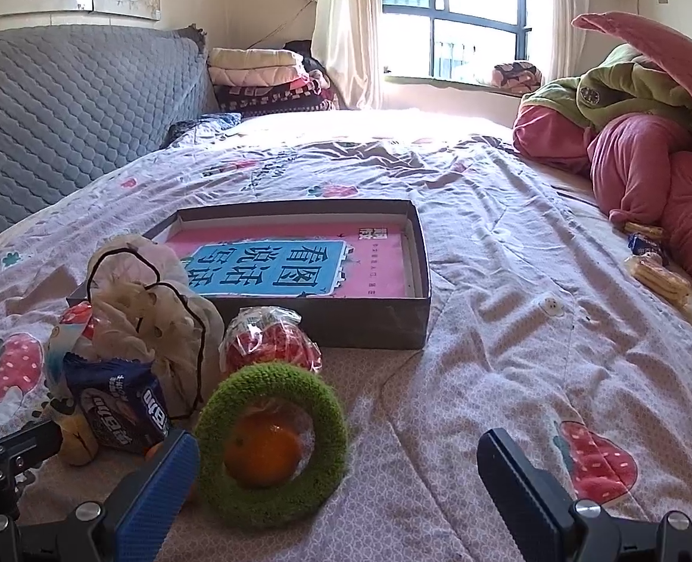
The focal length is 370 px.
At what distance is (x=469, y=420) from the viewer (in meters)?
0.183

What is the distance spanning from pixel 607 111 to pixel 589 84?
8.5cm

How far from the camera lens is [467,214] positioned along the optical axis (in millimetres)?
465

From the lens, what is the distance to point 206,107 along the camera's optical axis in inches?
65.07

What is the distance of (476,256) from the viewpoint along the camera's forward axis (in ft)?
1.186

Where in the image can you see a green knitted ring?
(273, 384)

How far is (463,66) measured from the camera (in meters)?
3.042

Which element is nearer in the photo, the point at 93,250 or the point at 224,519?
the point at 224,519

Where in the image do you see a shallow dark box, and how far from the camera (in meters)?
(344, 322), 0.235 meters

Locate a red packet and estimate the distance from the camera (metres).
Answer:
[268,342], 0.181 metres

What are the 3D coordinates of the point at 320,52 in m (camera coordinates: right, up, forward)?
(-0.177, 1.716, 2.334)

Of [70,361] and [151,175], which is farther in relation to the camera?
[151,175]

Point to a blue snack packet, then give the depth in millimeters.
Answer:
[124, 401], 151 millimeters

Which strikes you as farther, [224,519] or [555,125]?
[555,125]

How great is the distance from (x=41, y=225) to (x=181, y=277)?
1.898 feet

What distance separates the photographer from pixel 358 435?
18.0 cm

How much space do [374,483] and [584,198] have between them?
0.714 metres

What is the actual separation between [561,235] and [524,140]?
1.999 ft

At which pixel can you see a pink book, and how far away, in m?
(380, 265), 0.331 m

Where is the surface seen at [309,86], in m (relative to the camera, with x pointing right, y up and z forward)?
(-0.192, 1.093, 1.825)

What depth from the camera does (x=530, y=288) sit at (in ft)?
1.011

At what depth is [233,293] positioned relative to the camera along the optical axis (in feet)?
0.983
